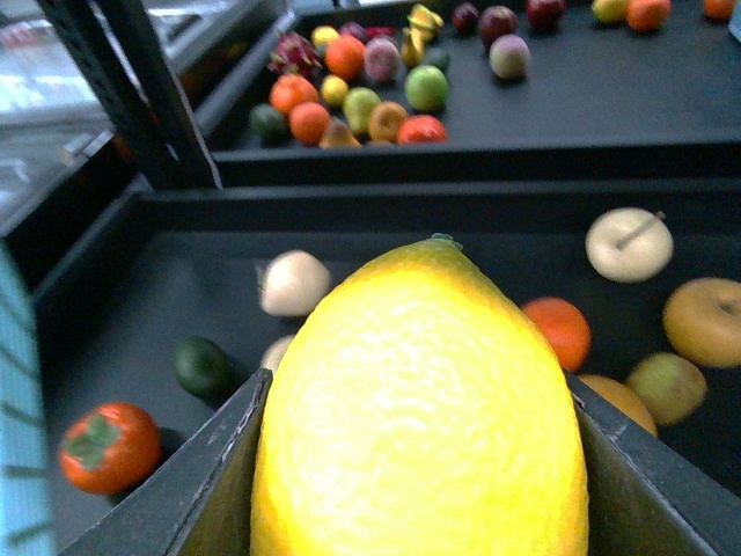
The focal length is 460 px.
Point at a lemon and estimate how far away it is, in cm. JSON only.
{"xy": [420, 434], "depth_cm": 6.7}
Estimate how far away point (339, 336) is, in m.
0.079
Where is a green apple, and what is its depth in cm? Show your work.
Position in the image: (425, 87)
Edge pixels: (404, 88), (447, 88)
Apparent span = 447 - 404 = 43 px
True span ≈ 9.3 cm
Distance = focal length * true span / apparent span = 460 * 9.3 / 43 = 99.5 cm
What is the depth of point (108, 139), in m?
0.753
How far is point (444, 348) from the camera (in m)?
0.073
